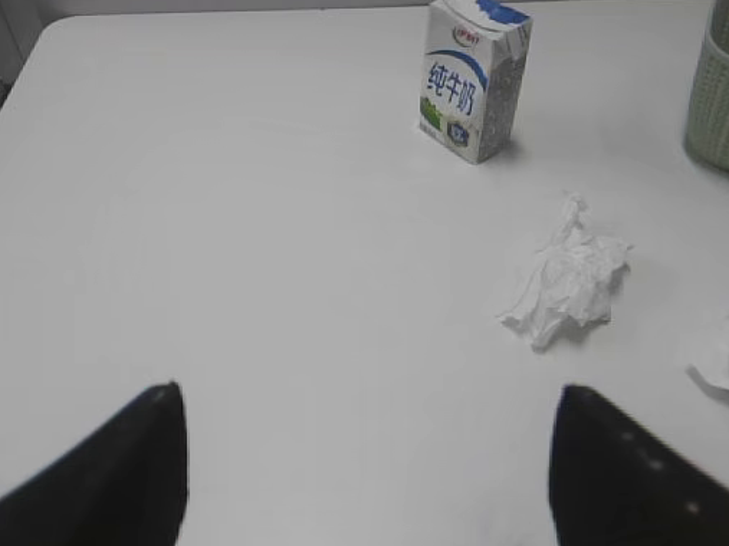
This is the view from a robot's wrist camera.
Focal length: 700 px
Query: Need depth of the point at <187, 404> from the camera. Answer in m. Tell me briefly.
Result: Maybe 0.400 m.
Query: How far does the point at <295, 247> sit from the point at <629, 480>? Answer in m. Tell me briefly.
Result: 0.395 m
Query: Which one is closer to the lens, the point at <235, 7> or the point at <629, 480>, in this image? Tell me briefly.
Result: The point at <629, 480> is nearer.
Query: How far away from the viewer does the point at <56, 20> sit? Answer in m. Tell me briefly.
Result: Close to 0.666 m.
Query: Find the distance between the point at <108, 104> and the camera. Answer in m. Tell me briefly.
Result: About 0.580 m.
Query: Between the point at <108, 104> and the point at <56, 20>, what's the distance? Answer in m. Tell me briefly.
Result: Close to 0.155 m.
Query: How far into the scene is the point at <703, 365>, counting from the camera? Answer in m. Tell me briefly.
Result: Roughly 0.402 m.
